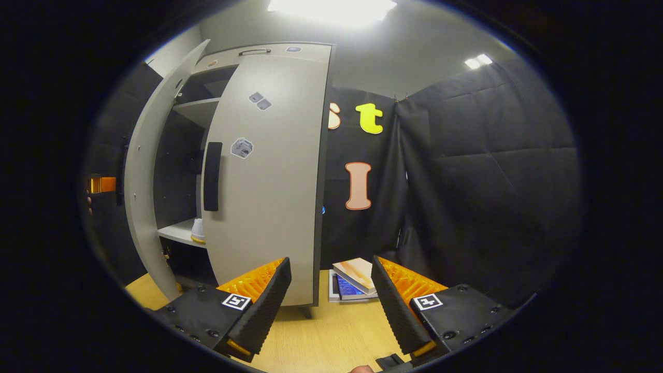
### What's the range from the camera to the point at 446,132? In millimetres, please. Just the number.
640

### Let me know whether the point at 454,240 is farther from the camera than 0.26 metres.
yes

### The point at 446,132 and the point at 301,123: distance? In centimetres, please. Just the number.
73.2

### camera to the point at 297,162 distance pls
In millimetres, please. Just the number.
325

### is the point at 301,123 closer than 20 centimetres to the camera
no

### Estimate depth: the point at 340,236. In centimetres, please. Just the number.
96.3

